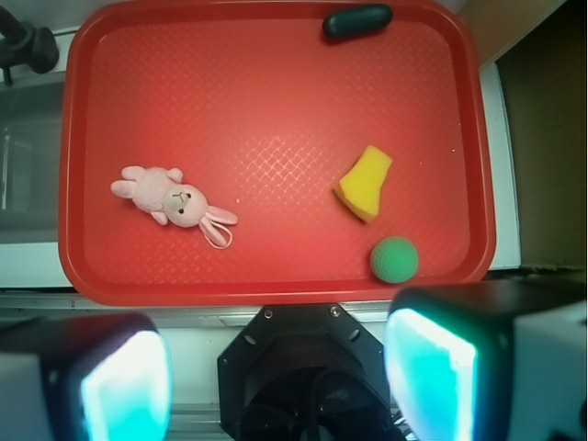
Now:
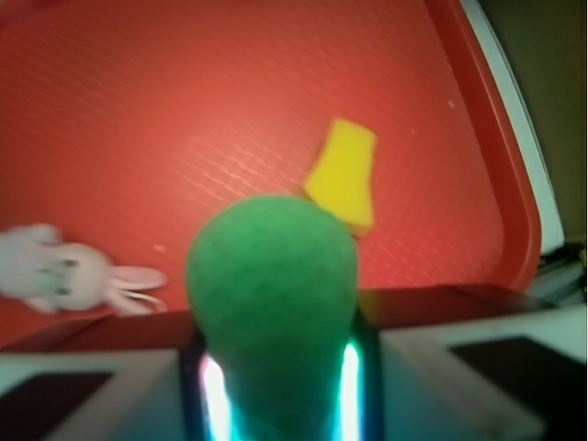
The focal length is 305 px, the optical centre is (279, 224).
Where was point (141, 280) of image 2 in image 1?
[223, 217]
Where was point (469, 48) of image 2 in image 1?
[475, 113]
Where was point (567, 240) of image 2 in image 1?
[522, 265]
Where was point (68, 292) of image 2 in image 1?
[183, 213]
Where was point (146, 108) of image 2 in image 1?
[249, 110]
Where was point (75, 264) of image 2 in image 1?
[190, 197]
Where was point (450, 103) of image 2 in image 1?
[453, 149]
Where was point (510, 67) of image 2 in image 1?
[508, 131]
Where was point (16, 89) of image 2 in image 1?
[162, 75]
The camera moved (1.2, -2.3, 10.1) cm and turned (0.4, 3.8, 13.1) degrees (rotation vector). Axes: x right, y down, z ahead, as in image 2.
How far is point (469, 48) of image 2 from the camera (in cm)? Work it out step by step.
Match in image 1: (475, 113)
Lens distortion: too large to triangulate
Depth: about 19.6 cm
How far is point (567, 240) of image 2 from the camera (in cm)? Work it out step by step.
Match in image 1: (522, 265)
Lens distortion: too large to triangulate
Depth: about 21.7 cm
